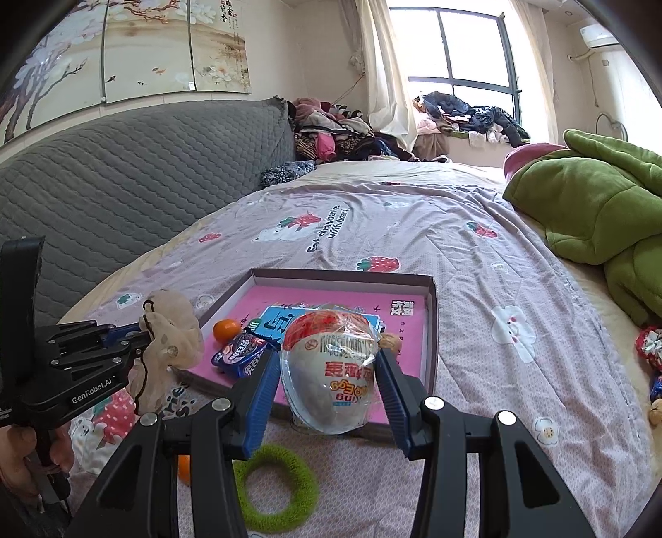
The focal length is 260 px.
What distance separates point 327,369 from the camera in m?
0.110

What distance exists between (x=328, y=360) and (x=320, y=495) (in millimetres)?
135

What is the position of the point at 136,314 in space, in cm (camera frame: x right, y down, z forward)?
(-38.2, 4.9, 39.7)

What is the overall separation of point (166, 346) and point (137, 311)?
385 mm

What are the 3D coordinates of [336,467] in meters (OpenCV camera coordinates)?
(0.007, 0.146, 0.172)

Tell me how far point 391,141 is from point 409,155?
0.669ft

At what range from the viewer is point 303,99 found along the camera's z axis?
66.29 inches

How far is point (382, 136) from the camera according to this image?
190.7cm

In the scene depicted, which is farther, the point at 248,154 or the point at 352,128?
the point at 352,128

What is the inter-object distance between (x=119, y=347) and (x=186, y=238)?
2.248ft

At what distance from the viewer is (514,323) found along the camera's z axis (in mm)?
266

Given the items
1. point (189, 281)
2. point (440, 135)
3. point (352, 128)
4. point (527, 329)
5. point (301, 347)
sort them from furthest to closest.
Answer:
point (440, 135)
point (352, 128)
point (189, 281)
point (527, 329)
point (301, 347)

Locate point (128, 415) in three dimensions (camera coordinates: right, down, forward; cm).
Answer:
(-25.0, 15.7, 21.3)

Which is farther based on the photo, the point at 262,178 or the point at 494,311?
the point at 262,178

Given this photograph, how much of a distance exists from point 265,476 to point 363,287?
28.1 centimetres

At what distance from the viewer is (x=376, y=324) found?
0.312 metres

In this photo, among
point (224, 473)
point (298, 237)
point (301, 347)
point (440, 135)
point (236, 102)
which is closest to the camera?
point (224, 473)

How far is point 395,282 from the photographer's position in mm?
354

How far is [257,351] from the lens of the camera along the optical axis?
0.262 metres

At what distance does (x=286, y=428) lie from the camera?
0.209m

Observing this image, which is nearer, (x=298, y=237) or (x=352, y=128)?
(x=298, y=237)

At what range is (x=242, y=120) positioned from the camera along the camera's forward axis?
45.60 inches

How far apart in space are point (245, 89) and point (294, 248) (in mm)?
1688
